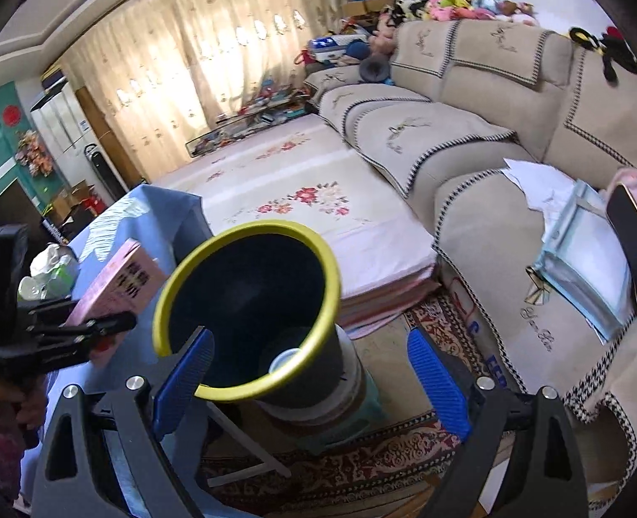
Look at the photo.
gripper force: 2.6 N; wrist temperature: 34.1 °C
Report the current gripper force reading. The gripper force is 2.6 N.
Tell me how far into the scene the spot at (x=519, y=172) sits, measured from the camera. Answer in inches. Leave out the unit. 21.1
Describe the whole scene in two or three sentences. A cluttered home interior has a beige sofa with dark braided trim along the right and a bed with a pale floral cover in the middle. A dark bin with a yellow rim stands in front, beside a surface draped in blue cloth, and a patterned rug covers part of the floor. Black gripper arms with blue pads reach in from the bottom, and light curtains hang at the back.
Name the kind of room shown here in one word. Bedroom
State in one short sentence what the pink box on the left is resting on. The pink box is resting on a blue cloth.
